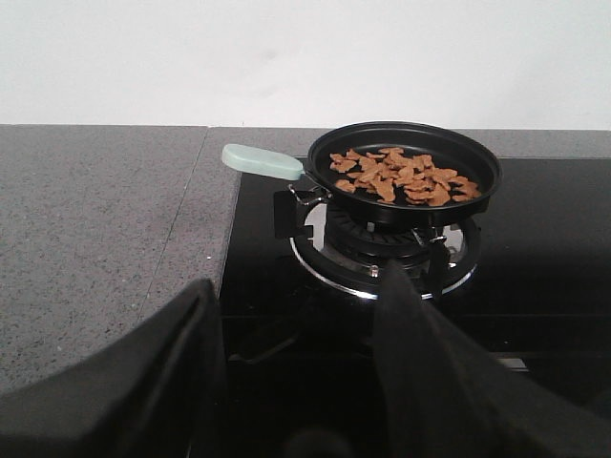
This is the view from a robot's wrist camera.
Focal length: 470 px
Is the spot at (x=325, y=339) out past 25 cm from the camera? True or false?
true
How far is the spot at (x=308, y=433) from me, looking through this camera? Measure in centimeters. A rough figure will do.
I'd say 29 cm.
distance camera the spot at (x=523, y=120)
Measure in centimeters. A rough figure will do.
It's about 68 cm away.
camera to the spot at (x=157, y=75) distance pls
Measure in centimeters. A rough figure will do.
Roughly 63 cm from the viewpoint.
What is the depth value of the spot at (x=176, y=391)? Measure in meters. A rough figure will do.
Its depth is about 0.09 m.
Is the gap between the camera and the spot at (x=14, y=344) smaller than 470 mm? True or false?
true
